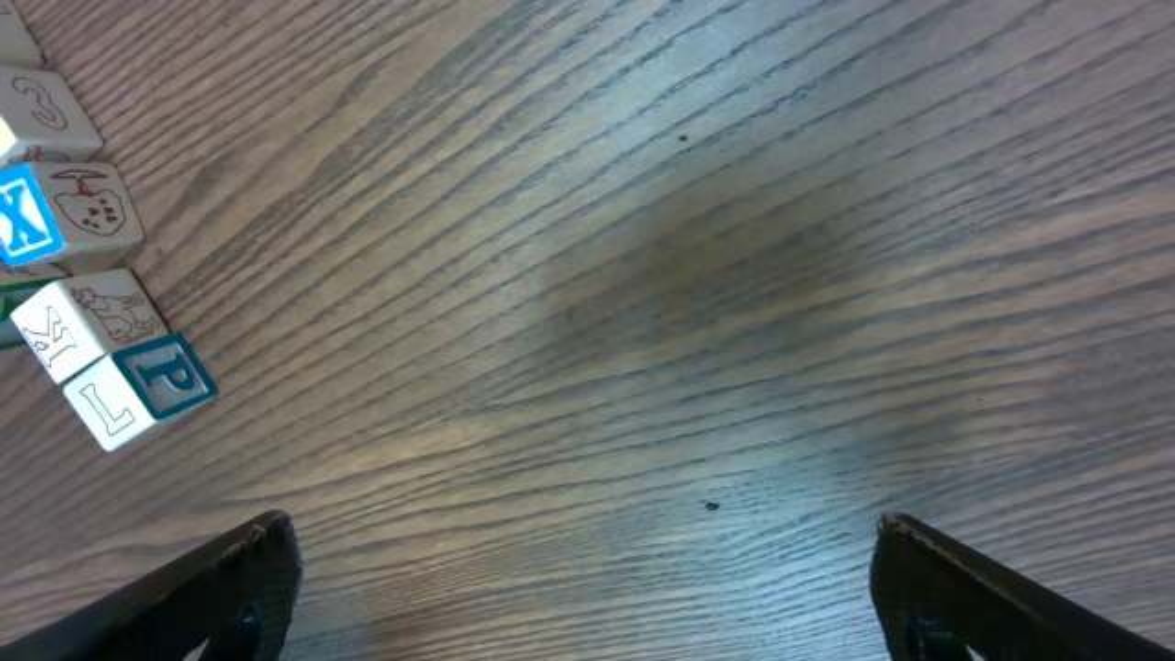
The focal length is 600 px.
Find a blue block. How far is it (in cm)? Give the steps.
Pixel: (30, 235)
Endpoints: (32, 169), (32, 263)
Size in pixels = 263 − 169 = 94 px
True size ≈ 3.2 cm
Depth = focal length × true size ÷ size in pixels = 600 × 3.2 ÷ 94 = 20.4 cm
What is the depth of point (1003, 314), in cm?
17.0
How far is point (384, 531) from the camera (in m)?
0.240
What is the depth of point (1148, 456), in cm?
17.1
